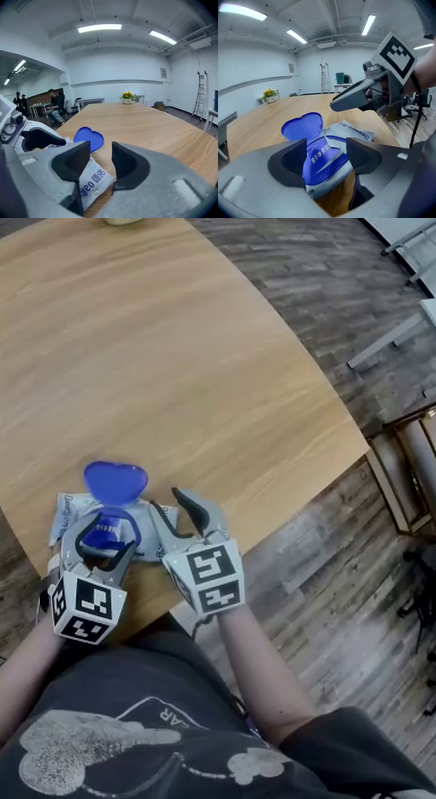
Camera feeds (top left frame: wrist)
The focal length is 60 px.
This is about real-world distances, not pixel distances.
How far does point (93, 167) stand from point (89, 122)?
293 millimetres

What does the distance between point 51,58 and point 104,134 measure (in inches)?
114.41

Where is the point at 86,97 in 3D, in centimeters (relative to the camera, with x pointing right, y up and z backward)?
(-108.5, 54.6, -292.1)

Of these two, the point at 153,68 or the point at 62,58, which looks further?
the point at 153,68

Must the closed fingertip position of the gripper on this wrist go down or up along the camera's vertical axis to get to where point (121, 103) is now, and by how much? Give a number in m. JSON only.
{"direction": "up", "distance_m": 0.132}

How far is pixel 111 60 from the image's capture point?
246.4cm

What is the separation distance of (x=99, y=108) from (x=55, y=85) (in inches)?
133.99

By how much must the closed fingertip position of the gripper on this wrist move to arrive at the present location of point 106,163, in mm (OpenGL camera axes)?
(15, -84, -29)

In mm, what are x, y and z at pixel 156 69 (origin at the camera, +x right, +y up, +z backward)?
(2473, 1990, -2636)

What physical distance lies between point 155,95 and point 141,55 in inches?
83.98

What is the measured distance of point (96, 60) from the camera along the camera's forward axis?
2421 mm

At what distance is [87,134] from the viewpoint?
0.18 metres

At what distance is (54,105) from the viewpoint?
1.64 metres

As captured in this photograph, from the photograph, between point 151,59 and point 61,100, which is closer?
point 61,100

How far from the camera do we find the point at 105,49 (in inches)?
90.43

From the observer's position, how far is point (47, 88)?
251.7 cm

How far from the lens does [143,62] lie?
8.310 feet

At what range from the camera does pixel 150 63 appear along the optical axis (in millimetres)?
2547

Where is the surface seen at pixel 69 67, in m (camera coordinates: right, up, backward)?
(-1.820, 2.018, -2.385)

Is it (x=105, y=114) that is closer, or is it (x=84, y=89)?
(x=105, y=114)

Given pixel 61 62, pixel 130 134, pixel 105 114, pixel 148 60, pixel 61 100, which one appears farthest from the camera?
pixel 148 60

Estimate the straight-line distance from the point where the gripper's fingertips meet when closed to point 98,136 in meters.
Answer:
0.07

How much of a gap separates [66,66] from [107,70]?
6.567ft

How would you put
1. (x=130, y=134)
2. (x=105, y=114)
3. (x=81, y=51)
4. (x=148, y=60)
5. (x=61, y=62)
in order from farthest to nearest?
(x=148, y=60)
(x=81, y=51)
(x=61, y=62)
(x=105, y=114)
(x=130, y=134)

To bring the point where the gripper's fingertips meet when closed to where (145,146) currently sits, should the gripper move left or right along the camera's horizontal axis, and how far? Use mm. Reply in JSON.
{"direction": "right", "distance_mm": 139}

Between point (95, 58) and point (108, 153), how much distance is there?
130.09 inches

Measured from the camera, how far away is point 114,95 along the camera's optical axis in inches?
116.78
